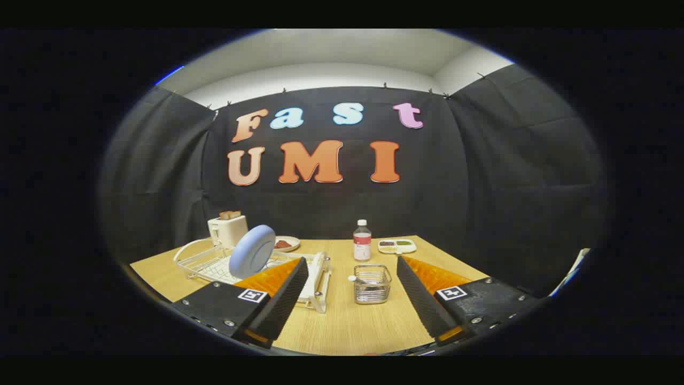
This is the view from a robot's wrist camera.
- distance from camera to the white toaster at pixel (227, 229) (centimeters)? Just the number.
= 62.7
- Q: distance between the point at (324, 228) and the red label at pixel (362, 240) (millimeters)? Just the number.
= 381
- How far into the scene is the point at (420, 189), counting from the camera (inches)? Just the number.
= 34.2
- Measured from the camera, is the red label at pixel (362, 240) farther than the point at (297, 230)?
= no
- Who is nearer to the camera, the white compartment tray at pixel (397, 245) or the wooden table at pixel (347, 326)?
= wooden table
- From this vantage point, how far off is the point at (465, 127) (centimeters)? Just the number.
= 78.3
